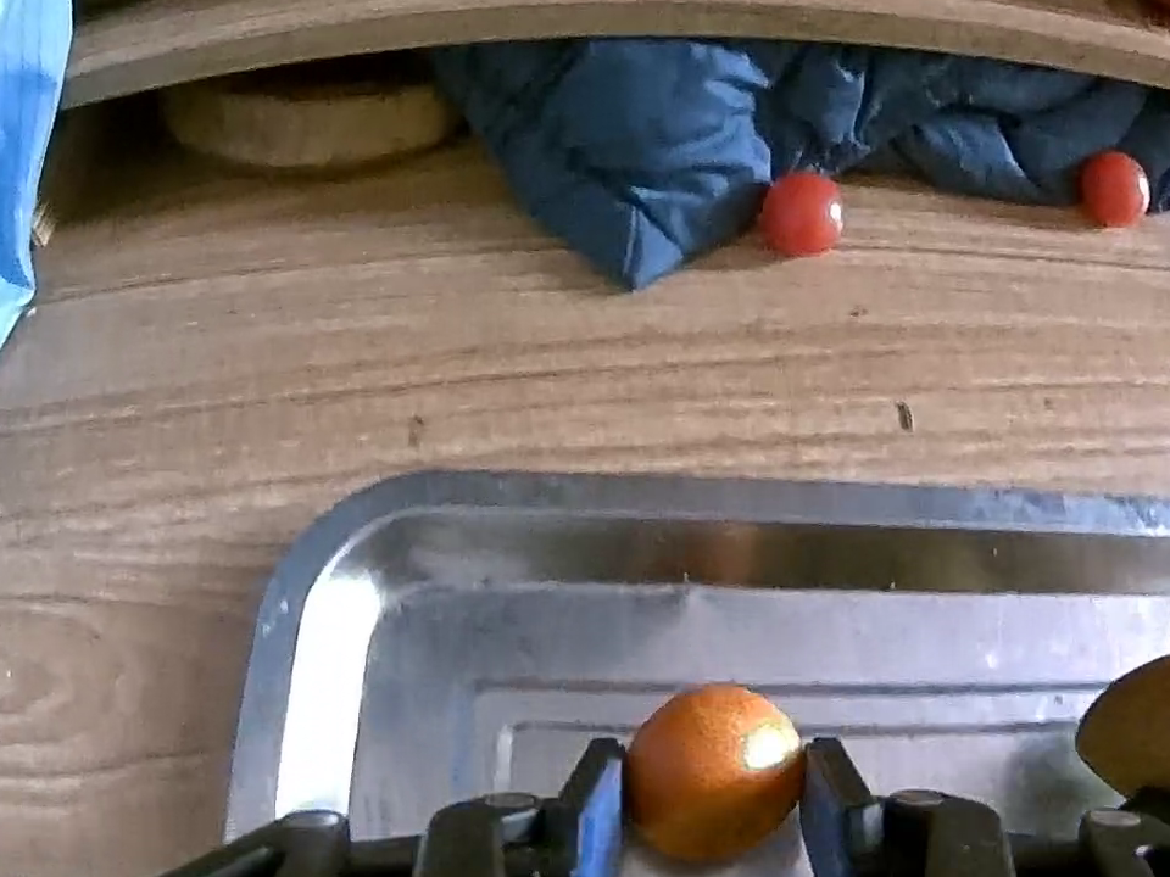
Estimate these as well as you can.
### Ranked by vertical place in the image, with rank 1 nearest the top edge, which of the small orange at pixel (714, 774) or the red cherry tomato at pixel (802, 218) has the lower-numbered rank?
the red cherry tomato

### Reading the picture as a north-up map, is the red cherry tomato at pixel (802, 218) further south than the small orange at pixel (714, 774)?
no

